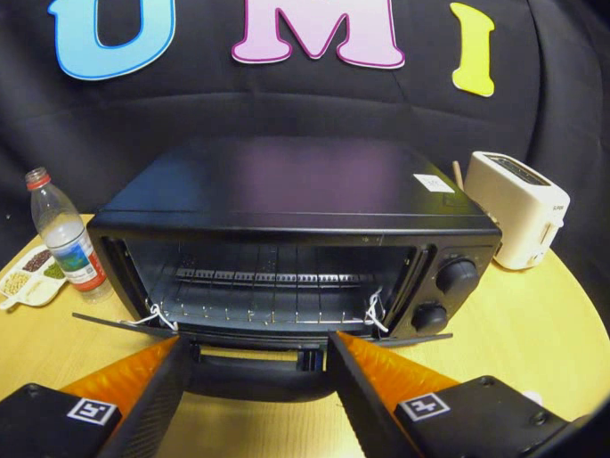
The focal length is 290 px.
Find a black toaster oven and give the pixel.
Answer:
(297, 200)

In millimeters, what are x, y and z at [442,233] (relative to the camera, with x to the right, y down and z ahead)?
(98, 5, 187)

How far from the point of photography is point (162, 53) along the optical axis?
16.13 inches

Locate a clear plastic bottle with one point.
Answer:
(67, 238)

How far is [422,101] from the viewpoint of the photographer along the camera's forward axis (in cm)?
55.9

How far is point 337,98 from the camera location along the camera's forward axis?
21.13 inches

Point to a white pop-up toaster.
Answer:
(522, 205)

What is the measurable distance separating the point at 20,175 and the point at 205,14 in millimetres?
677

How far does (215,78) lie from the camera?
47.0 cm

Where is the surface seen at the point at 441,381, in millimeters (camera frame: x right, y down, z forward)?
(59, 71, 90)

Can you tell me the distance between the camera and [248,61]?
456 mm

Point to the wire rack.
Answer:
(263,291)

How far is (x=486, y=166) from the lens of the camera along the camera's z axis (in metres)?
0.449

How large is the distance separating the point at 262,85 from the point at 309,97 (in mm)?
100

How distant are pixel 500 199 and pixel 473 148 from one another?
1.057 ft

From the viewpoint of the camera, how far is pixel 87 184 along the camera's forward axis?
0.548m

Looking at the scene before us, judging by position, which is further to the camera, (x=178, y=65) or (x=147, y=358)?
(x=178, y=65)

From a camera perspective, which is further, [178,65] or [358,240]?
[178,65]

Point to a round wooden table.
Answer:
(531, 336)

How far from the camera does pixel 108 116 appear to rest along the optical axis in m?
0.460

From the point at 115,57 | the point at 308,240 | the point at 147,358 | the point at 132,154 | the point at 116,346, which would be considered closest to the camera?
the point at 147,358

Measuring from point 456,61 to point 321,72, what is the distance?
358 mm
